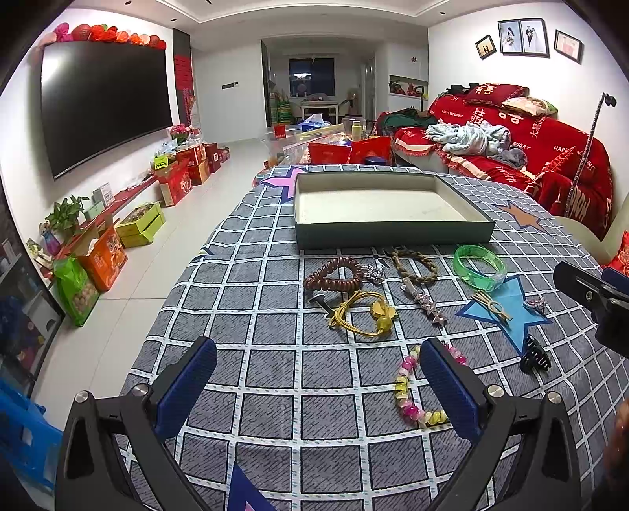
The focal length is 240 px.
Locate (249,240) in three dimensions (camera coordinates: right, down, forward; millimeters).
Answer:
(-90, -38, 315)

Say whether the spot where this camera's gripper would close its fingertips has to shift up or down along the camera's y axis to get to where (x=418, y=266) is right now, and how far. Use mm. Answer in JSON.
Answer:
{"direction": "up", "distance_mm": 38}

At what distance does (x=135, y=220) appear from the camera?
1.32m

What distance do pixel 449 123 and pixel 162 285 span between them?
3.01 m

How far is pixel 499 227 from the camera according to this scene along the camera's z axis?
34.2 cm

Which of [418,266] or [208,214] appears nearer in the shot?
[418,266]

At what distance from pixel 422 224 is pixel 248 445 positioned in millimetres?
288

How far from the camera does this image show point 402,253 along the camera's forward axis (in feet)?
0.91

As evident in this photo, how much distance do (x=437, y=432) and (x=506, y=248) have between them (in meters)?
0.30

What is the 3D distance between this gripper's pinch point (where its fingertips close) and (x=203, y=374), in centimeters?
6.5

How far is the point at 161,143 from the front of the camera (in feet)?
7.08

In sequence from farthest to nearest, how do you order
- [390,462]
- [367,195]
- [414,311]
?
[367,195] → [414,311] → [390,462]

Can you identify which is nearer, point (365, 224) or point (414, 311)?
point (414, 311)

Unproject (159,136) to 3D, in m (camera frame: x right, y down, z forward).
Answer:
(-1.844, -1.546, 2.066)

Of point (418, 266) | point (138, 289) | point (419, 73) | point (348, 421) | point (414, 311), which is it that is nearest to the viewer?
point (348, 421)

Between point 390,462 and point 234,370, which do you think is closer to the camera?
point 390,462

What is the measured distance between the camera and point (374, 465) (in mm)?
112

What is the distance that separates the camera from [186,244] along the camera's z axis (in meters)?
1.36

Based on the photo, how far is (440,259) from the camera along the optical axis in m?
0.27

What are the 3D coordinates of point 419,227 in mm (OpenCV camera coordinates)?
(126, -51, 278)

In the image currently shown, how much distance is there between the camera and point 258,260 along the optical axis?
27.6 cm

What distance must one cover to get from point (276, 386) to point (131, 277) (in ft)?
4.71

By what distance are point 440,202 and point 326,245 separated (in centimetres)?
26.9

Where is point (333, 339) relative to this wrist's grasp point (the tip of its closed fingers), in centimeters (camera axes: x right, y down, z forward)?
(1.4, 2.2, 6.3)

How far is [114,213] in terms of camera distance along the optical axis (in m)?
1.22

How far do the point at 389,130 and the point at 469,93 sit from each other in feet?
3.46

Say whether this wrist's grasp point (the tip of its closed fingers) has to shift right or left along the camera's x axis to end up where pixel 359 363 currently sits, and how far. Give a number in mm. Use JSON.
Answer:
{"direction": "right", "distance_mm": 33}
